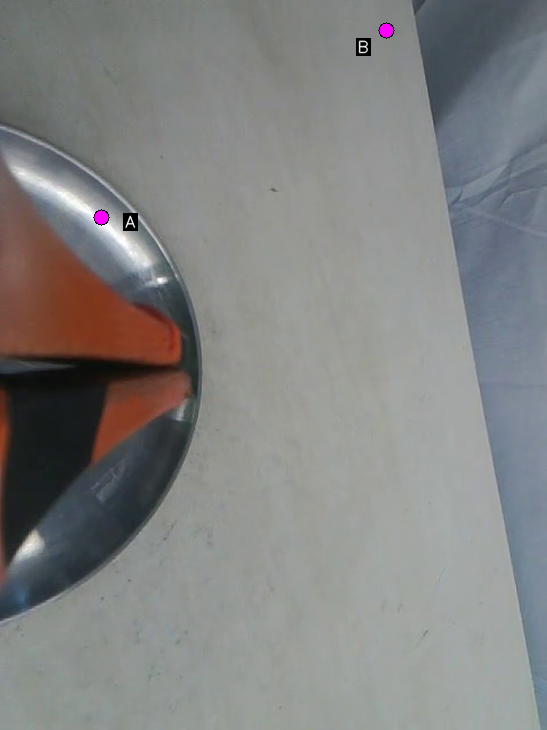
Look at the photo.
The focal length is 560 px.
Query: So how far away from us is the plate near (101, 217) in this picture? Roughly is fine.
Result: 32 cm
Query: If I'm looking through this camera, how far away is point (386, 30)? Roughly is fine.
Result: 49 cm
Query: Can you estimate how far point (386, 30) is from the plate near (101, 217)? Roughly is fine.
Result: 32 cm
